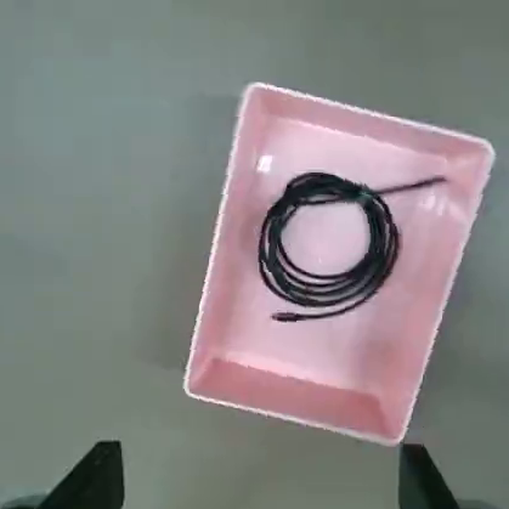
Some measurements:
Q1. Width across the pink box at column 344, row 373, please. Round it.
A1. 25cm.

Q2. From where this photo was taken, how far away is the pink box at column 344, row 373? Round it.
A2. 60cm.

